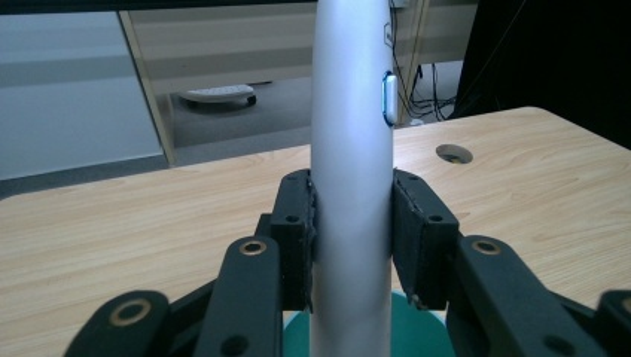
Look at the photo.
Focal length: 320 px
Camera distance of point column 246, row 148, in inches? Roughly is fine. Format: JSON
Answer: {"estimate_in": 68}
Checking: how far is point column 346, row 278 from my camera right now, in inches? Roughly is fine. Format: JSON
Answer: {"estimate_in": 4}
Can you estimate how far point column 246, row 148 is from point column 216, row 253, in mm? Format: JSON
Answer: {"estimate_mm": 1464}
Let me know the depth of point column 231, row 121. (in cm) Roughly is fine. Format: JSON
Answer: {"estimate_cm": 194}
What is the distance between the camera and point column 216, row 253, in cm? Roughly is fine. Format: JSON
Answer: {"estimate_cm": 30}
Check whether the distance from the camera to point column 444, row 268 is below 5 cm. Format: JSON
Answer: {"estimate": false}
